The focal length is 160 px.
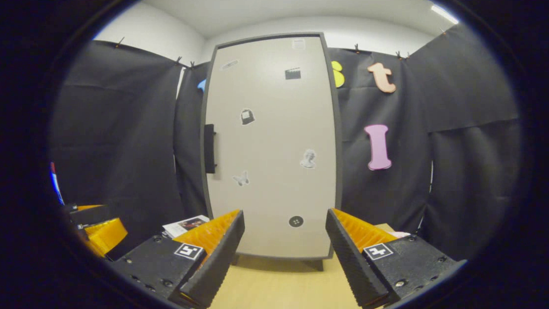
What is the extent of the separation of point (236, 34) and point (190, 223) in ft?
6.460

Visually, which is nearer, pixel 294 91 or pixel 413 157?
pixel 294 91

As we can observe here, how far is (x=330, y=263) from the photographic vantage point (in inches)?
18.85

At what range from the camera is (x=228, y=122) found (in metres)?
0.417

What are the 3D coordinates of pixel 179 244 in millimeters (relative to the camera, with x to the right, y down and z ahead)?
(-60, 63, 70)

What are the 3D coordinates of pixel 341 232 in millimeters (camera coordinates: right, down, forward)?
(49, 67, 97)

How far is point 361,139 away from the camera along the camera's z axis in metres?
0.851

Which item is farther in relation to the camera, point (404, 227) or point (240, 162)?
point (404, 227)

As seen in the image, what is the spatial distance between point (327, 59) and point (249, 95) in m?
0.258

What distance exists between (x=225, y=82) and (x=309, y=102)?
260 millimetres

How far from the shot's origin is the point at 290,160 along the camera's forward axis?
387 mm

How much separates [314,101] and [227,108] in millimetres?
238

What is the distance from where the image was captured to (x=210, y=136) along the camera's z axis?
1.342 feet

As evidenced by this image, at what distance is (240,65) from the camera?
0.408 m

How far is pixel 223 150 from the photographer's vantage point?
42.2 cm

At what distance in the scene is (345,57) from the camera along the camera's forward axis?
0.866 metres
